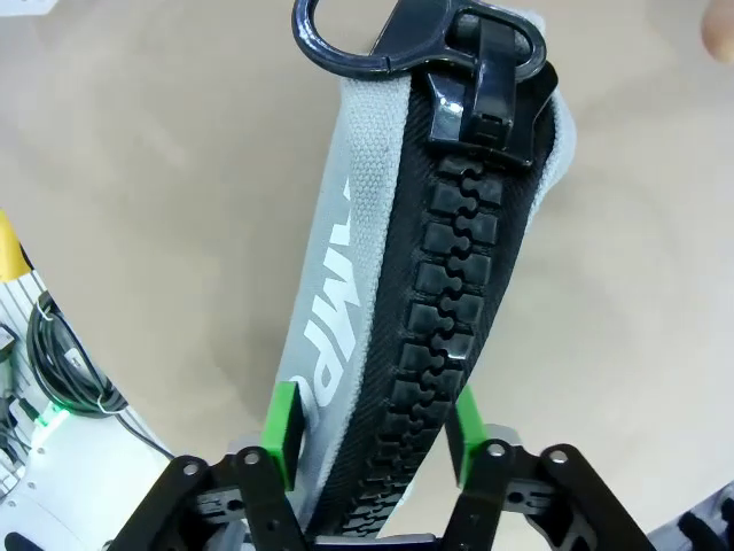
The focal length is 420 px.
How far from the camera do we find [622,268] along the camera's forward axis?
0.546ft

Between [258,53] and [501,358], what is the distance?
0.563ft

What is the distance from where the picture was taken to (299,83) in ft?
0.492

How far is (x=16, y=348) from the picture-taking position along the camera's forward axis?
1.265 ft

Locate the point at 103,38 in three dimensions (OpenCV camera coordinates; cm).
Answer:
(-12.4, -11.5, 14.3)

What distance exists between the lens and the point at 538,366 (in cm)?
18.8

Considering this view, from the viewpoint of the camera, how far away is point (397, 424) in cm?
9.2

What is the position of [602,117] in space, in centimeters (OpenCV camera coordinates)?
(9.7, -6.9, 14.4)

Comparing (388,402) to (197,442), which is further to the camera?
(197,442)

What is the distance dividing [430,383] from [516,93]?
0.216 ft

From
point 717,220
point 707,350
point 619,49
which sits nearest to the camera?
point 619,49

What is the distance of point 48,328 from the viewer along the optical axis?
344mm

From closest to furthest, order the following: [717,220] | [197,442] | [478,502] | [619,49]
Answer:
[478,502]
[619,49]
[717,220]
[197,442]

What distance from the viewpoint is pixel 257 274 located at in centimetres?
18.1

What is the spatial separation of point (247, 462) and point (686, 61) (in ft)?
0.751

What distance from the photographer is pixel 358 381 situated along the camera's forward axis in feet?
0.301

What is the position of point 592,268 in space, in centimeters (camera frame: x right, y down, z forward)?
(10.0, -0.7, 16.8)

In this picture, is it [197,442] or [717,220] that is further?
[197,442]

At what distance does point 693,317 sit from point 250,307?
0.227 metres

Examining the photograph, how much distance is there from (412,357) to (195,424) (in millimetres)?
184

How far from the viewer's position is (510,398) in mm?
196

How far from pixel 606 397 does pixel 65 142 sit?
0.312 metres

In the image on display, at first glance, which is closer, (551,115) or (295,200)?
(551,115)
